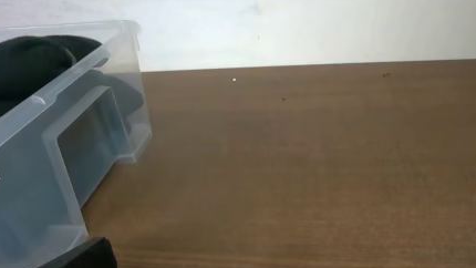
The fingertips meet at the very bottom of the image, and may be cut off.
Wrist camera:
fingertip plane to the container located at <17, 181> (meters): 0.128
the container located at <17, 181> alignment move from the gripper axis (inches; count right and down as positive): [-7.1, 2.4]
